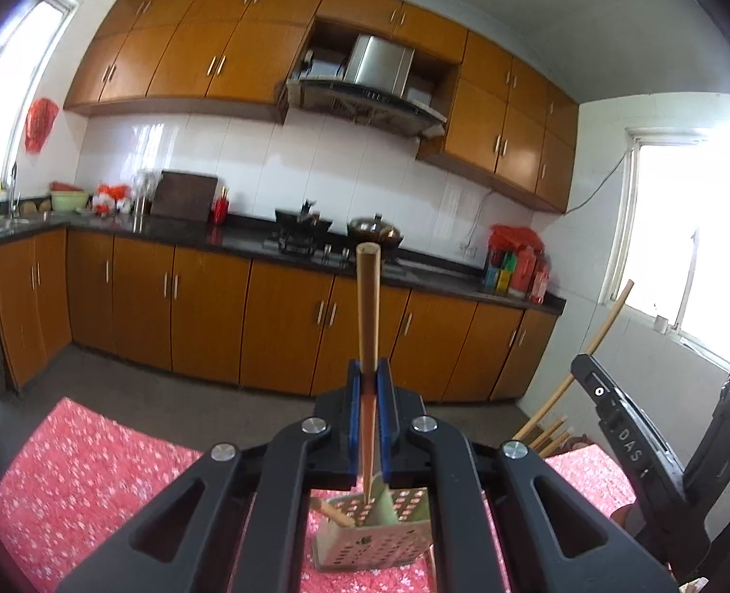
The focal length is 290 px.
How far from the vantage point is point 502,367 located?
5.660 ft

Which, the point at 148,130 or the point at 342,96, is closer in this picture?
the point at 342,96

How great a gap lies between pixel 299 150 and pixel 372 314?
1815mm

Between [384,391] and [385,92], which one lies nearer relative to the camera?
[384,391]

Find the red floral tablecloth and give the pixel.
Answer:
(93, 472)

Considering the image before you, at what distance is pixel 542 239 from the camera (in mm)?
1971

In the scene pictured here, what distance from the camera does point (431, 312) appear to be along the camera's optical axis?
4.852 ft

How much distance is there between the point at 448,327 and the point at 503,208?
3.792 feet

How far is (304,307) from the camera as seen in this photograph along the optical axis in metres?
1.329

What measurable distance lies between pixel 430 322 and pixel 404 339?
0.525 feet

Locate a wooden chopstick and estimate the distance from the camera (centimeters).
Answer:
(368,299), 9.2 centimeters

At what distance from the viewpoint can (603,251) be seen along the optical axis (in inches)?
55.49

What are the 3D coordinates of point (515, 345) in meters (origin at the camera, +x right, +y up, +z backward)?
(0.960, -0.314, -1.682)

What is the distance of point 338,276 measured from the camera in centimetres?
132.4

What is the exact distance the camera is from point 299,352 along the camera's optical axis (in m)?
1.397

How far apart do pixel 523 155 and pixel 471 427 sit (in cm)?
175.5

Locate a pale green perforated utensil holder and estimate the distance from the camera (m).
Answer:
(370, 539), 0.199 m

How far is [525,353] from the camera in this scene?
1733 millimetres

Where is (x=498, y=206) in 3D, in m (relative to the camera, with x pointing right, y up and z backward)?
(1.015, 0.688, -2.001)

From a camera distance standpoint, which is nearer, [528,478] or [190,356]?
[528,478]
